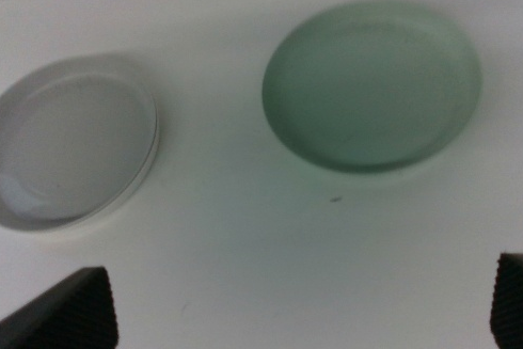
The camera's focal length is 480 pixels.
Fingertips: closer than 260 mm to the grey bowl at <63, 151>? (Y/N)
N
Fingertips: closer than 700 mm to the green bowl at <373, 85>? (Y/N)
Y
